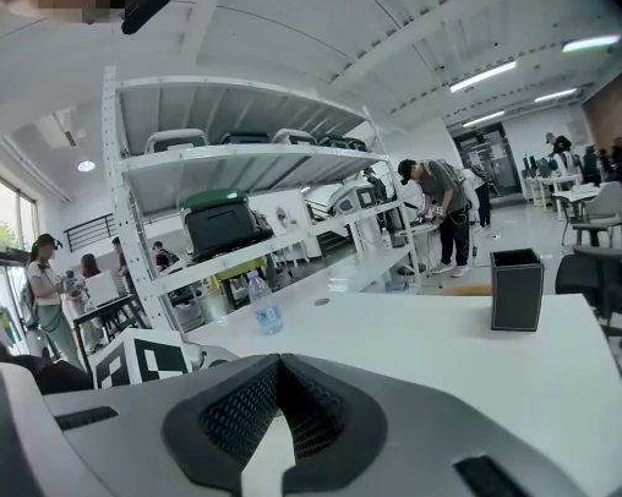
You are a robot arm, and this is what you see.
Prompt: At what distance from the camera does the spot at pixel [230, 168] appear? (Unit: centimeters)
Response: 82.4cm

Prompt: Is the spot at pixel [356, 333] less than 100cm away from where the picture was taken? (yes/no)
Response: yes

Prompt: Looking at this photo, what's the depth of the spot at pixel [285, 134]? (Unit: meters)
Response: 1.020m

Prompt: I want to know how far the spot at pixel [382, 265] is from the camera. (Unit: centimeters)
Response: 134.7cm

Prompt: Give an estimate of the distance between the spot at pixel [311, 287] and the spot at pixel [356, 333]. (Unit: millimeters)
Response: 888mm

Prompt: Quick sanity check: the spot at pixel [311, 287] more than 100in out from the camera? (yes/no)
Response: no

